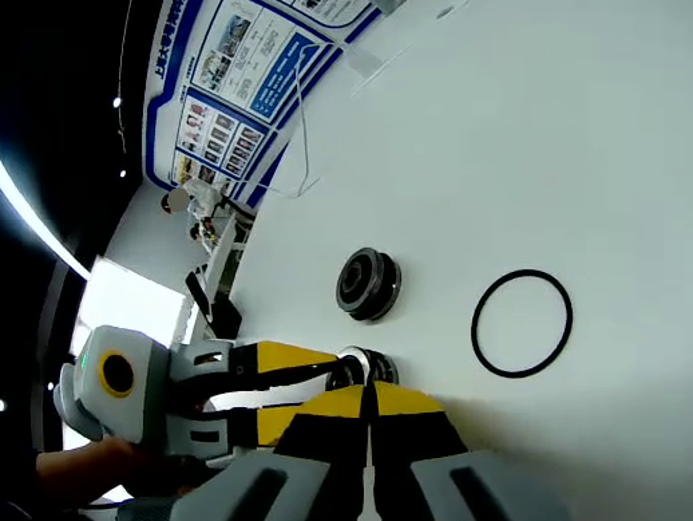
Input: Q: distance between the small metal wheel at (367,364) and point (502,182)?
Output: approx. 11.5 cm
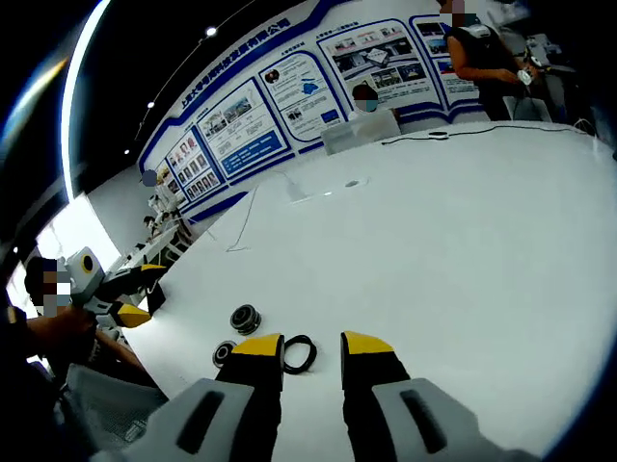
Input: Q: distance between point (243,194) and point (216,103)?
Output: approx. 145.4 cm
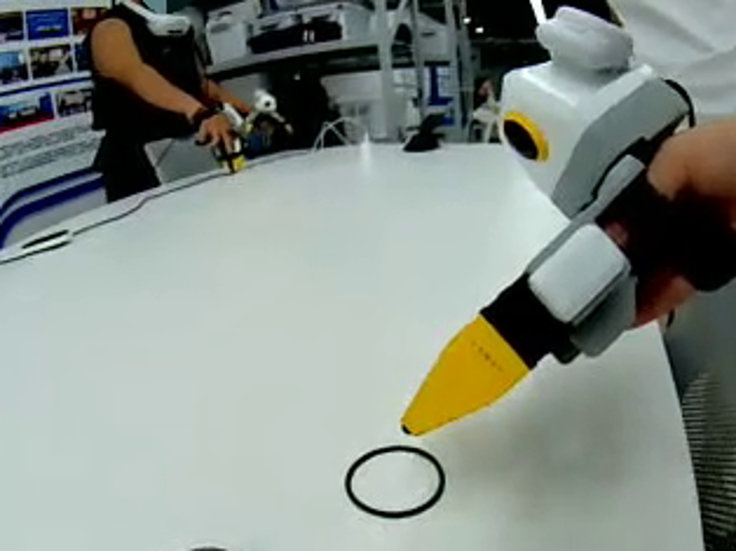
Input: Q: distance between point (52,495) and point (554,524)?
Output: approx. 23.9 cm
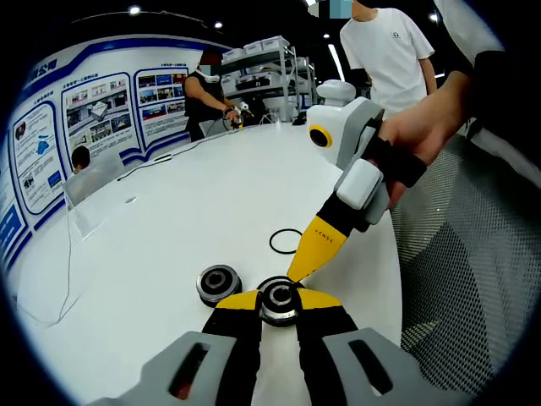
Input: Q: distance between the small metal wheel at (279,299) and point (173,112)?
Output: approx. 282.9 cm
